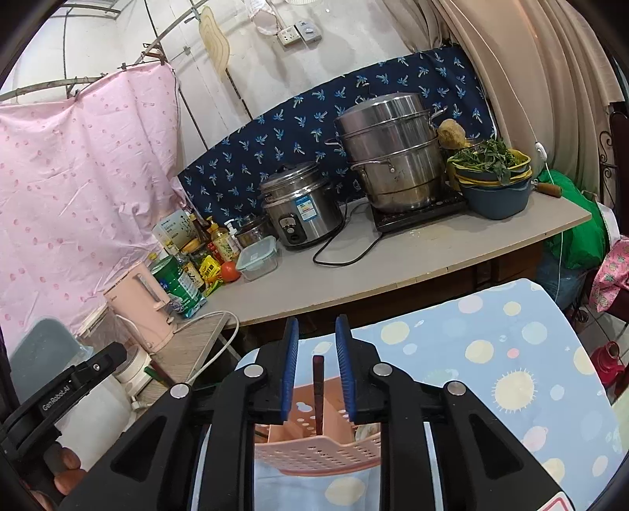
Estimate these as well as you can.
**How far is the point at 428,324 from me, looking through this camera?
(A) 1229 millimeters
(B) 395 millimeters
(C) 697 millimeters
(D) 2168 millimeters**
B

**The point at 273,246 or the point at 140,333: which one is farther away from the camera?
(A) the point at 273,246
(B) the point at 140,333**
A

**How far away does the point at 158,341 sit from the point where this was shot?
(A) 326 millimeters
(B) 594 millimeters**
B

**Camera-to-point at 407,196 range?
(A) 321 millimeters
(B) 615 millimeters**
B

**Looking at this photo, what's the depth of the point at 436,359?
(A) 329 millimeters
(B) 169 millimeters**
A

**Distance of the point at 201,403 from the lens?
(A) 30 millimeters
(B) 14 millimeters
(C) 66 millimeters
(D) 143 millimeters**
C

